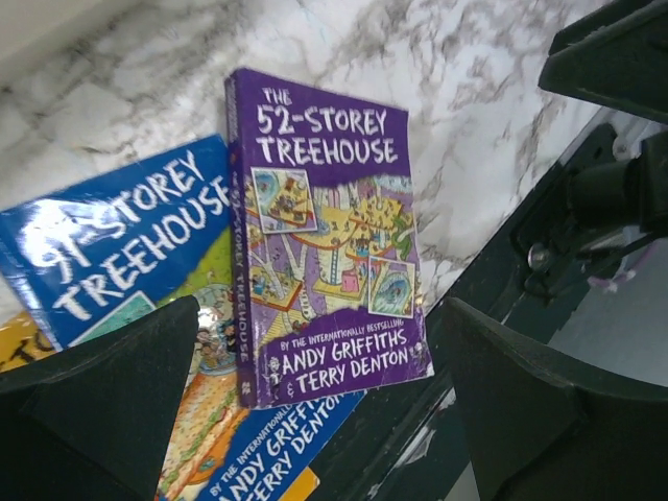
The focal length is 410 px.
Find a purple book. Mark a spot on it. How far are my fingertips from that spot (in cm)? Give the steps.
Where the fingertips would meet: at (318, 307), depth ≈ 14.9 cm
Purple book: at (330, 317), depth ≈ 24.6 cm
Forward = object depth - fingertip depth = 24.6 - 14.9 = 9.7 cm
Right of the fingertips ≈ 0.2 cm
Down from the fingertips ≈ 1.8 cm
Straight-line distance = sqrt(forward^2 + right^2 + down^2) = sqrt(9.7^2 + 0.2^2 + 1.8^2) = 9.9 cm
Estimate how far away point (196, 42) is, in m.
0.265
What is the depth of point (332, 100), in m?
0.276
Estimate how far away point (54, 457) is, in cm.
7.4
